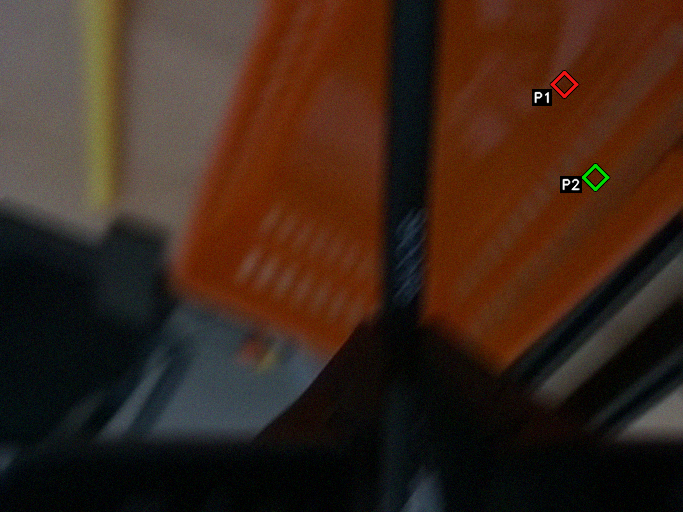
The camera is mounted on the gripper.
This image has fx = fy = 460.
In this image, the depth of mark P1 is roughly 0.147 m.
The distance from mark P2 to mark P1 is 0.033 m.
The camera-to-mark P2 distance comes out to 0.137 m.
